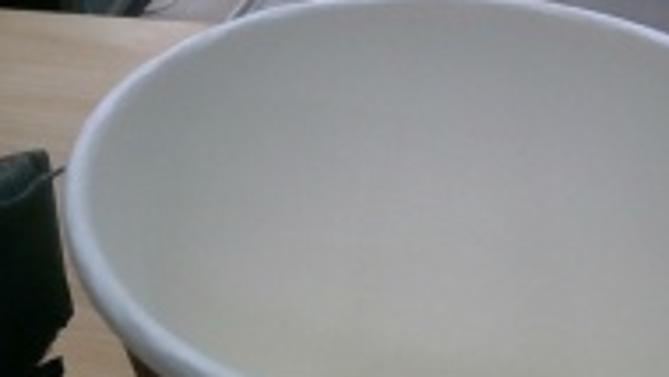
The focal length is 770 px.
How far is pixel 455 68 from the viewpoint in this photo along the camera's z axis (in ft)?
0.41

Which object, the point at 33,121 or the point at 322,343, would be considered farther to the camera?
the point at 33,121

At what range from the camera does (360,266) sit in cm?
11.6

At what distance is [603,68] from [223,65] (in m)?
0.06

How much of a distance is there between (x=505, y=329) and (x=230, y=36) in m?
0.06

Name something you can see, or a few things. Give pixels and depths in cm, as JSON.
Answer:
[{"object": "cup", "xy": [477, 294], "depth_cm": 11.7}]

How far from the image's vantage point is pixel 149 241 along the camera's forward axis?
0.09 meters

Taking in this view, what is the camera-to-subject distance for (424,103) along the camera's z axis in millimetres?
126

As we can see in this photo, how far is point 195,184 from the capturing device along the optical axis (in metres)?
0.10

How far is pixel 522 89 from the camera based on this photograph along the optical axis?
4.81 inches

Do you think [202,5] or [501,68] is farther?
[202,5]

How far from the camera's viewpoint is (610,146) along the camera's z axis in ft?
0.38

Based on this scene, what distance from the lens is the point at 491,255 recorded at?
4.80 inches

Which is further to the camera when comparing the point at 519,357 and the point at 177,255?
the point at 519,357

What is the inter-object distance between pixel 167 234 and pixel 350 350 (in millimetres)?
40

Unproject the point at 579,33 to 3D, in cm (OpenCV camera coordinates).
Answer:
(3.8, -2.4, 11.6)

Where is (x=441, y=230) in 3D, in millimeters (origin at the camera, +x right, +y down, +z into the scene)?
(17, 7, 123)
